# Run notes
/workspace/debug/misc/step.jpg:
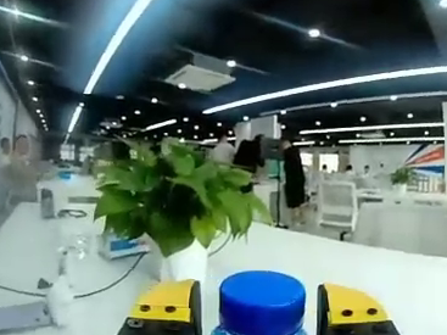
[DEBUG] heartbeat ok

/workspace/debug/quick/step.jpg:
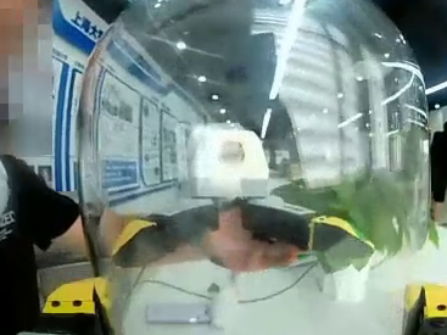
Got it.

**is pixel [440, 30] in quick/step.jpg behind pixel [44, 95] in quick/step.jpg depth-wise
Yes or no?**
yes

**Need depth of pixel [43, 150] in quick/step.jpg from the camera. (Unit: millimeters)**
1590 mm

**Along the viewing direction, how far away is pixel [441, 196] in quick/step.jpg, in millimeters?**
2843 mm

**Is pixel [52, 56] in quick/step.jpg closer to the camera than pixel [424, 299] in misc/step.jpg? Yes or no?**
no

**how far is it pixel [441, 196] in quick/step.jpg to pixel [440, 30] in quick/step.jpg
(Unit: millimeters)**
2469 mm

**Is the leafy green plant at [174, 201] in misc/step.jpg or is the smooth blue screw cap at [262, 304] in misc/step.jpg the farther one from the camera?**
the leafy green plant

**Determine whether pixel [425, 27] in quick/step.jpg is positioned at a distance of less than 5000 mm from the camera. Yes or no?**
yes

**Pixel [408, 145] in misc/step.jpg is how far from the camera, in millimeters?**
3952 mm

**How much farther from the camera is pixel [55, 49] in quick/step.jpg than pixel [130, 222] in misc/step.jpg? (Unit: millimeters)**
1093 mm

